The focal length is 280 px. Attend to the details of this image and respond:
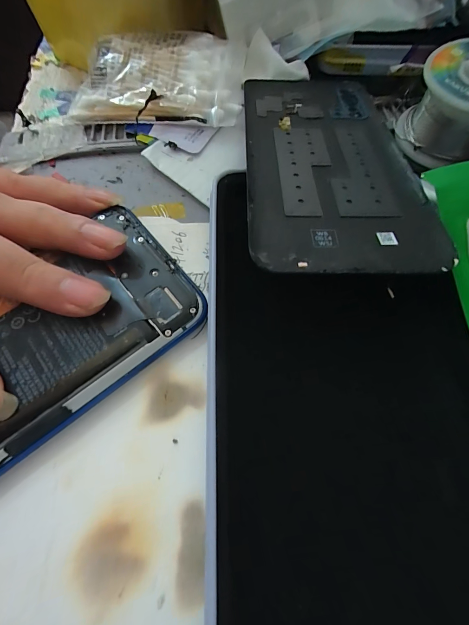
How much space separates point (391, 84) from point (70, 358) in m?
0.252

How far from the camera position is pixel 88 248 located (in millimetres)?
111

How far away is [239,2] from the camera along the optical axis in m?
0.168

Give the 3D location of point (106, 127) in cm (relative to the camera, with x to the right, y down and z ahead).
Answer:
(-7.6, -11.0, 16.6)

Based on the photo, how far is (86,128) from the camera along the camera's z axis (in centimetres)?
17.0

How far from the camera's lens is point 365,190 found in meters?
0.120

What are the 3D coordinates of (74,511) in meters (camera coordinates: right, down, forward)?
(-0.053, 0.066, 0.091)

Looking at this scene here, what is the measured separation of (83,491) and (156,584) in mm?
37

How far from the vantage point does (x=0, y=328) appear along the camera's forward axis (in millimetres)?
107

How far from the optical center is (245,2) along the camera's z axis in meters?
0.169

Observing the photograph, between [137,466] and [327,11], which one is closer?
[137,466]

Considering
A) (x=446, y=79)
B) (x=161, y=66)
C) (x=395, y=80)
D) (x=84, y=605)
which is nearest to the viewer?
(x=84, y=605)

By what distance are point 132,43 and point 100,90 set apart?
0.034 metres

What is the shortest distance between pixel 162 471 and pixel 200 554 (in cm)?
2.7

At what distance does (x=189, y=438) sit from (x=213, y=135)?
156 millimetres

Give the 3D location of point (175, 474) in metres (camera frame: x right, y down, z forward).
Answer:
(-0.021, 0.057, 0.096)

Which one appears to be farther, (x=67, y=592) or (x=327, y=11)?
(x=327, y=11)

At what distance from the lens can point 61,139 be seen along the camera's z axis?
0.547ft

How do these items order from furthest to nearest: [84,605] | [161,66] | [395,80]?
[395,80], [161,66], [84,605]

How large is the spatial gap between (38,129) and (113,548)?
0.723 feet

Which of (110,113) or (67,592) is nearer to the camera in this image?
(67,592)

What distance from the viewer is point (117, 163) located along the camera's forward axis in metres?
0.158

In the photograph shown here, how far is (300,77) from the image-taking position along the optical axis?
0.586 ft
